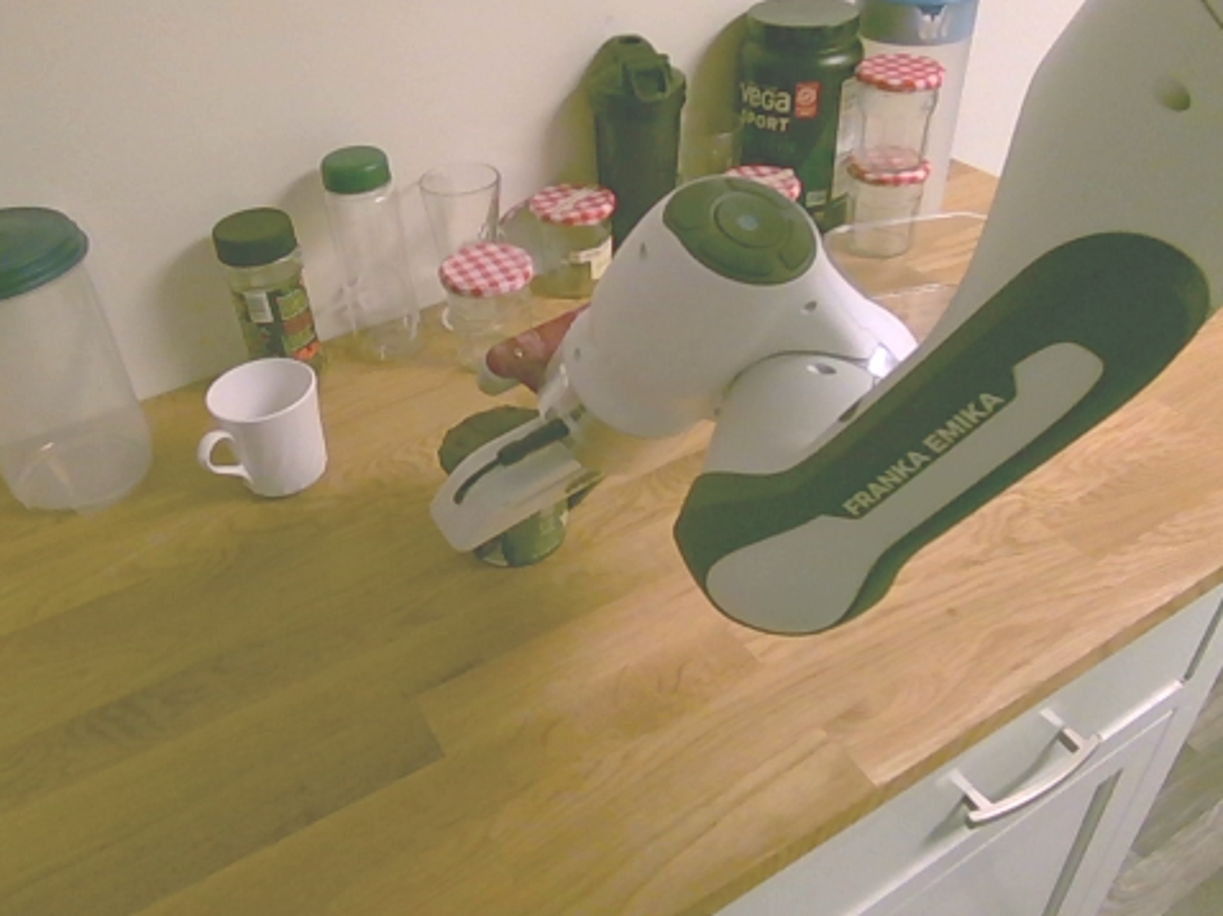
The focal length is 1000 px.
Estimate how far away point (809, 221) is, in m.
0.463
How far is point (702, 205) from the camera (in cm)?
45.3
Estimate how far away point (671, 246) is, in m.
0.451
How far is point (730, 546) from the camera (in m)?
0.430
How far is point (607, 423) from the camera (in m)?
0.533
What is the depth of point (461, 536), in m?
0.581
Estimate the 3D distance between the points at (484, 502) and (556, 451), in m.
0.050
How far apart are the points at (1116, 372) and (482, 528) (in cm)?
34.1
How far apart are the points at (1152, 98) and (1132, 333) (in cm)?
7.1
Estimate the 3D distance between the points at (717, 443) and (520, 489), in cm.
13.0
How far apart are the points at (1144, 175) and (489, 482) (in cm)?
34.3
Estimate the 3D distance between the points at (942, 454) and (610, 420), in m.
0.202
